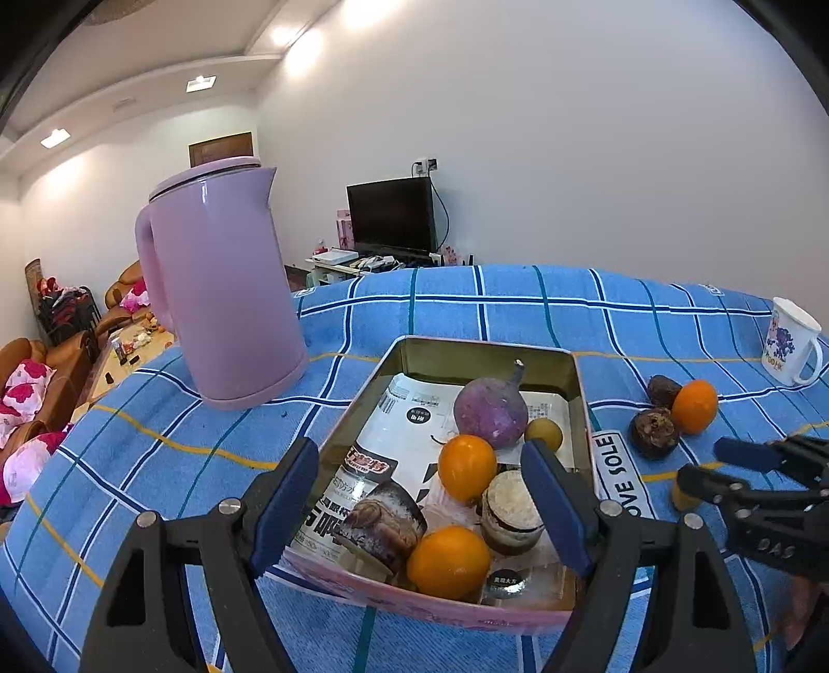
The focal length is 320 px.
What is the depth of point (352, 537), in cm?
12.5
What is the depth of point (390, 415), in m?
0.248
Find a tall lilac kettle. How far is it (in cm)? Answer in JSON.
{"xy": [223, 290], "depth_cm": 23.0}
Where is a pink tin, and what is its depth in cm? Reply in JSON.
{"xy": [487, 346], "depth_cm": 25.5}
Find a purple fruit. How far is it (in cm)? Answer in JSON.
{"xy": [489, 411], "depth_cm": 19.2}
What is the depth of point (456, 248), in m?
1.763
